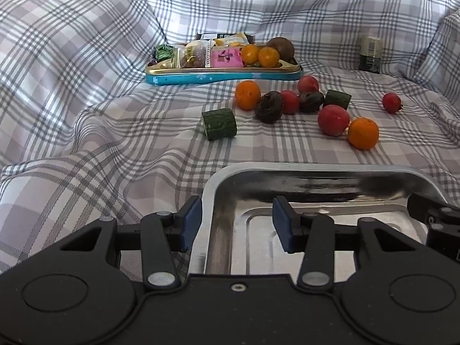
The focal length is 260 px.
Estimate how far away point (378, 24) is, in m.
0.529
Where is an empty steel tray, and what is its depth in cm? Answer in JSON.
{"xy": [311, 173], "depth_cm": 25.0}
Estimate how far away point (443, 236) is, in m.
0.099
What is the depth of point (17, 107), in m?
0.267
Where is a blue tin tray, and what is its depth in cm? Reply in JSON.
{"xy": [222, 74], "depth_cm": 45.5}
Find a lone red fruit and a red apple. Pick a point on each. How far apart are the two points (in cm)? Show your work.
Lone red fruit: at (391, 102), depth ≈ 37.9 cm
Red apple: at (333, 120), depth ≈ 31.2 cm
Difference across the image ≈ 14.0 cm
Depth difference = 37.9 - 31.2 = 6.7 cm
Total distance = √(difference across the image² + depth difference²) = √(14.0² + 6.7²) = 15.5 cm
